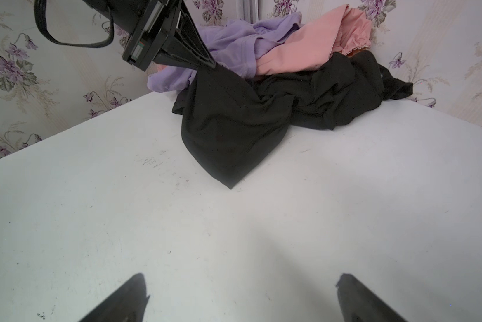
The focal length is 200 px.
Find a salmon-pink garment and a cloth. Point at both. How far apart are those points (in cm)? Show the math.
Salmon-pink garment: pixel (340, 31), depth: about 36.0 cm
Cloth: pixel (237, 114), depth: about 30.6 cm
Difference across the image: about 24.4 cm
Depth difference = 36.0 - 30.6 = 5.4 cm
Straight-line distance = sqrt(difference across the image^2 + depth difference^2) = sqrt(24.4^2 + 5.4^2) = 25.0 cm
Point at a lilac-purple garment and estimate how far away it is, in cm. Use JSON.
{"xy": [239, 42], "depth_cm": 38.9}
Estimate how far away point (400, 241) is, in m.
0.211
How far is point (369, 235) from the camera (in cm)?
21.8
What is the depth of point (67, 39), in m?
0.390
